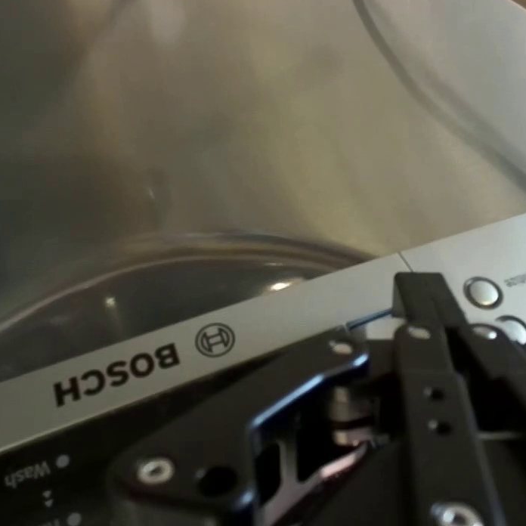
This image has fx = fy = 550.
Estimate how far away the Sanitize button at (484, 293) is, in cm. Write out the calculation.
Physical size ≈ 1.2 cm
Edges: (466, 281), (499, 303)
Apparent size = √((499 - 466)² + (303 - 281)²) = 40 px
Depth = focal length × physical size / apparent size = 550 × 1.2 / 40 = 16.5 cm
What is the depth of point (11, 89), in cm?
27.2
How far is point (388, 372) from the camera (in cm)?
12.0
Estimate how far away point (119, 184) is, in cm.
23.2
